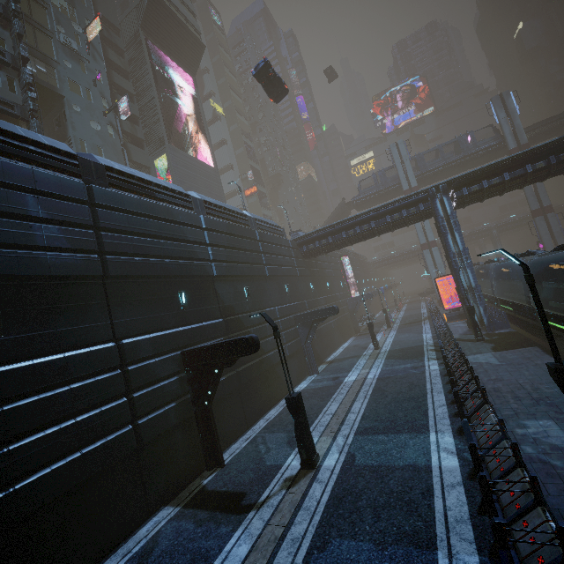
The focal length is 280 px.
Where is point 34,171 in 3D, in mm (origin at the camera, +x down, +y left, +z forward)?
(-3527, 7882, 8992)

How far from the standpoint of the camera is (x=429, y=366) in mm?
17312

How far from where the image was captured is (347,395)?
15.9m

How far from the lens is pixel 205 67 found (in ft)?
213

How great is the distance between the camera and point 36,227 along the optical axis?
861 cm

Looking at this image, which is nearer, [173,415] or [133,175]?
[173,415]

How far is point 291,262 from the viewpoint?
1007 inches

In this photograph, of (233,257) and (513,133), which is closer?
(233,257)

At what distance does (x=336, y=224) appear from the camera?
26.5 metres

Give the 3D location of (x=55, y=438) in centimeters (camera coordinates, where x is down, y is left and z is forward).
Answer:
(423, 614, 763)

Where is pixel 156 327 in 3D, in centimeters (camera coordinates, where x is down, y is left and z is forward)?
(187, 516, 1159)

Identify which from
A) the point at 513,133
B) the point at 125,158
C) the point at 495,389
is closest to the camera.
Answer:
the point at 495,389

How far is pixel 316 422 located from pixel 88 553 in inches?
355

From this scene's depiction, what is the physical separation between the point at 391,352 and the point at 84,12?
147 ft

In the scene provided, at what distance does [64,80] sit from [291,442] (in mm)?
33927

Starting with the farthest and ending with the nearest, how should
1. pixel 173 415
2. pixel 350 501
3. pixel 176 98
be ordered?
pixel 176 98 > pixel 173 415 > pixel 350 501

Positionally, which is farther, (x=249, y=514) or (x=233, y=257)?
(x=233, y=257)

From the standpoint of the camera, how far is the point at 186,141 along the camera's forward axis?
6769cm

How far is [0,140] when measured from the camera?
8867 millimetres

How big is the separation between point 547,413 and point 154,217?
16.8 meters

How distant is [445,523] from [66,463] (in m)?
9.66

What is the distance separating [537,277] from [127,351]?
2032 centimetres

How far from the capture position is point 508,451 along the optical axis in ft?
23.1
